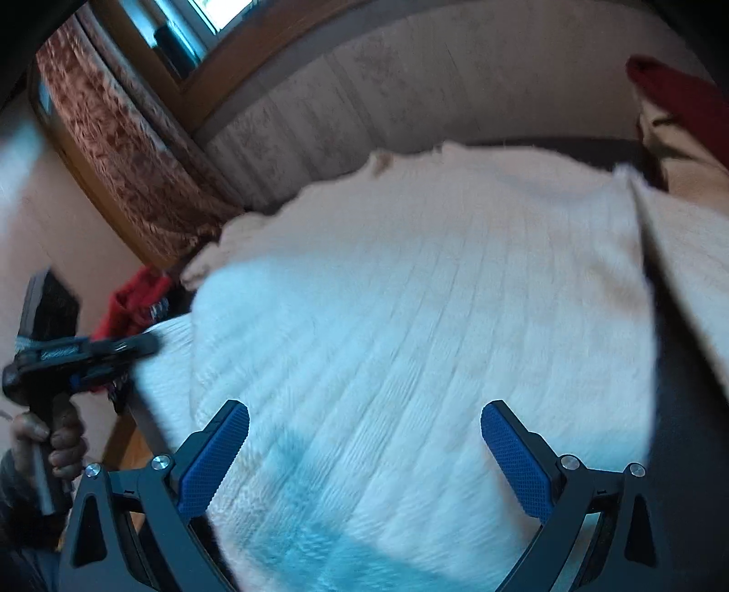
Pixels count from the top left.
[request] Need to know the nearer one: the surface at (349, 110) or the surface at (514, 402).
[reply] The surface at (514, 402).
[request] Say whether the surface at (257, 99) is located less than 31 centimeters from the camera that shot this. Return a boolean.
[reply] False
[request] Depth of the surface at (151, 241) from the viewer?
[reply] About 78.4 centimeters.
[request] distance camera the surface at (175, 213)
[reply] About 71.4 centimeters.
